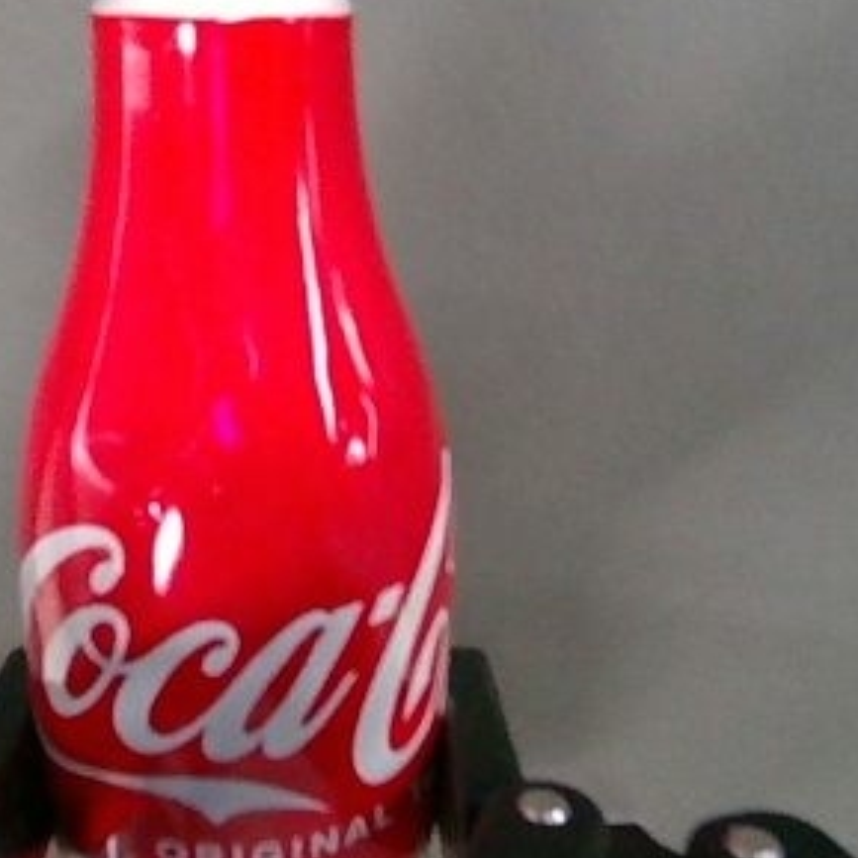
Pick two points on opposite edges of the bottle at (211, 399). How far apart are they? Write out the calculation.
True span ≈ 4.1 cm
Opposite edges: (37, 399), (431, 399)
Span in pixels = 431 - 37 = 394 px
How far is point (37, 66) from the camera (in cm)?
21.1
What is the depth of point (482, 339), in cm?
22.5
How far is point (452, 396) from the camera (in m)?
0.23
